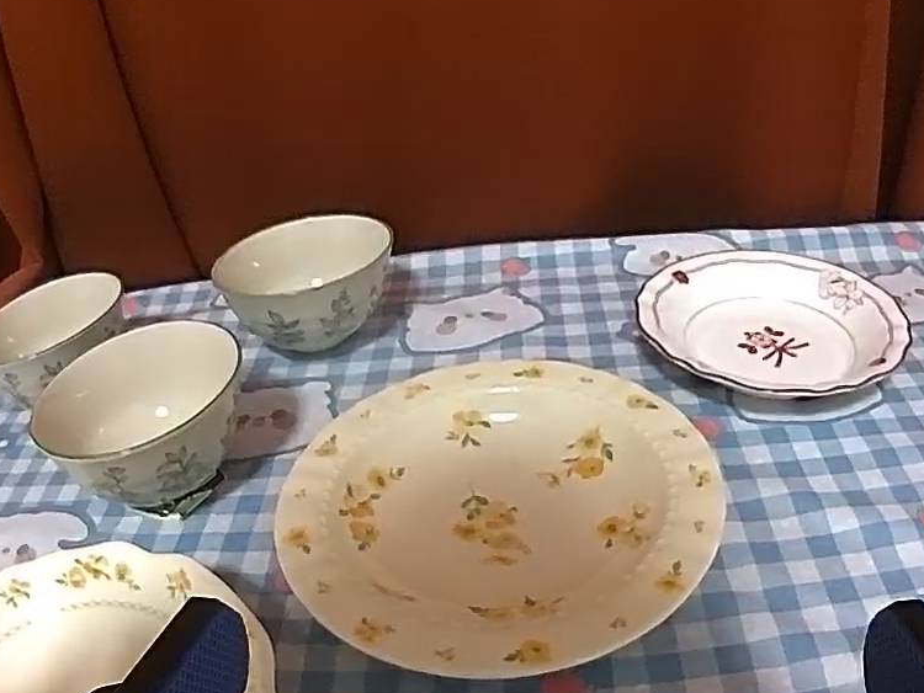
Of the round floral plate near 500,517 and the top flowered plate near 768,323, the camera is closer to the round floral plate.
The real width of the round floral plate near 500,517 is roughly 202 mm.
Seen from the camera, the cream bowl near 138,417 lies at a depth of 402 mm.
